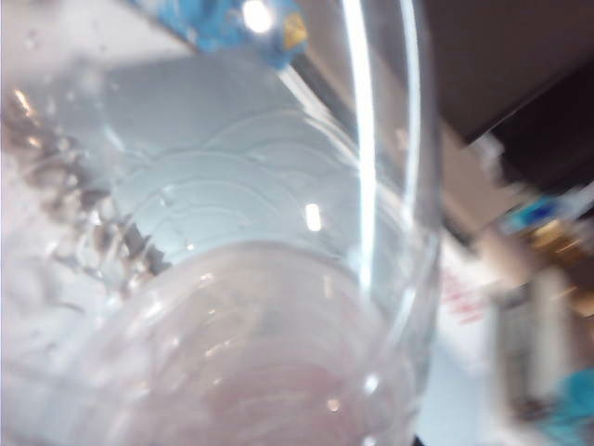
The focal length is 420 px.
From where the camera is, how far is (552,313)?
40.6cm

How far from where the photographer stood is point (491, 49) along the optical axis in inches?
18.82

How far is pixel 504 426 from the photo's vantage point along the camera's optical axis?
1.115 ft

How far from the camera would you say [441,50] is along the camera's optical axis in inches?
19.66

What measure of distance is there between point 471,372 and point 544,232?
34.2 centimetres

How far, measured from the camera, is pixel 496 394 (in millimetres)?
346

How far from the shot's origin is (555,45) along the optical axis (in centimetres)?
45.2

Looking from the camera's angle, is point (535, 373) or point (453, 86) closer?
point (535, 373)

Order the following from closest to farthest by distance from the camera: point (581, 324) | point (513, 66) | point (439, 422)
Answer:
point (439, 422) < point (581, 324) < point (513, 66)

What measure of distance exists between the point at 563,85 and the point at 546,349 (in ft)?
0.94

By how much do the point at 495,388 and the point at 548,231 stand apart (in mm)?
313

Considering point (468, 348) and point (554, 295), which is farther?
point (554, 295)

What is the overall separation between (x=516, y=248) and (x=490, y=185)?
0.14m

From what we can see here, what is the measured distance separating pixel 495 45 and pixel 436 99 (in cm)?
8.4

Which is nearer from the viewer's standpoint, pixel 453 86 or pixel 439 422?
pixel 439 422

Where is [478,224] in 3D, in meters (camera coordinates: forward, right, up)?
(0.529, 0.220, -0.003)

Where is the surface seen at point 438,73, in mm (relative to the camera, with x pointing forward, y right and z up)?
(511, 164, 178)

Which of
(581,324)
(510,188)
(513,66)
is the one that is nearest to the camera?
(581,324)

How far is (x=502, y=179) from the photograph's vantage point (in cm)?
53.9

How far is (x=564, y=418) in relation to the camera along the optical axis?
1.120ft

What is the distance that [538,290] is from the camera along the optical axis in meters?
0.42

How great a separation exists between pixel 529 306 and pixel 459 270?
0.08 meters

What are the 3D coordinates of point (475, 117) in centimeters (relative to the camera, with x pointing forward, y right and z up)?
(51.4, 21.0, 12.6)
